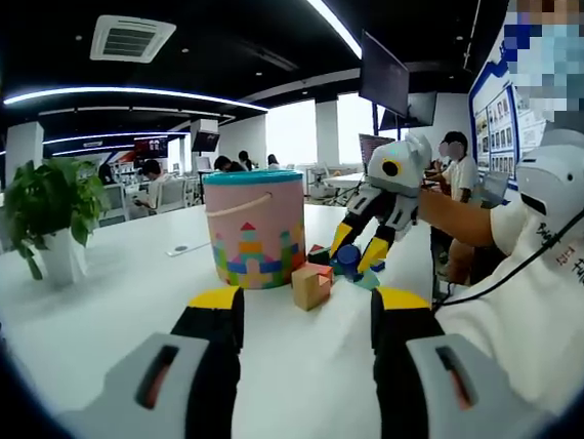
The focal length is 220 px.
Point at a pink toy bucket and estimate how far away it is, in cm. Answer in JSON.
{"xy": [254, 208], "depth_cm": 33.5}
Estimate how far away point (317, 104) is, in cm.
501.9
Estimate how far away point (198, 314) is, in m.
0.073
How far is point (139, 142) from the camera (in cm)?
263.6
